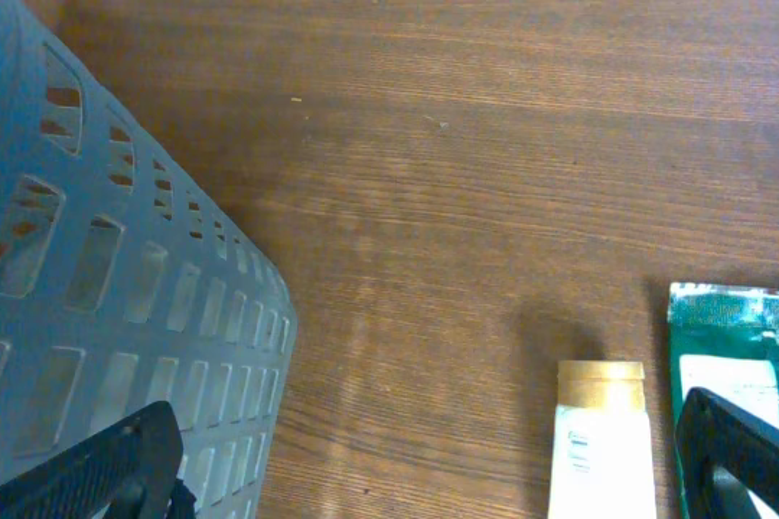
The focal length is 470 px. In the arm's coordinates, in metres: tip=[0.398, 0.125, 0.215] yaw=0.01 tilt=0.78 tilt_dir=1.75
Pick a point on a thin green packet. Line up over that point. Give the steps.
Thin green packet: pixel (773, 346)
Spot straight below the gripper: (470, 417)
Gap right in the image ≈ 0.184 m
Gap up in the image ≈ 0.042 m
Image right, in the arm's axes = (cos(yaw), sin(yaw)) = (cos(0.01), sin(0.01)) = (1.000, 0.010)
Image up, in the arm's axes = (-sin(yaw), cos(yaw)) = (-0.010, 1.000)
Move = gap right × image right + gap up × image up = 0.184 × (1.000, 0.010) + 0.042 × (-0.010, 1.000) = (0.184, 0.044) m
Target = tip + move = (0.398, 0.125) + (0.184, 0.044) = (0.582, 0.169) m
Length of the move = √(0.184² + 0.044²) = 0.189 m
Already lined up (within 0.02 m)? 0.189 ≥ 0.02, so no
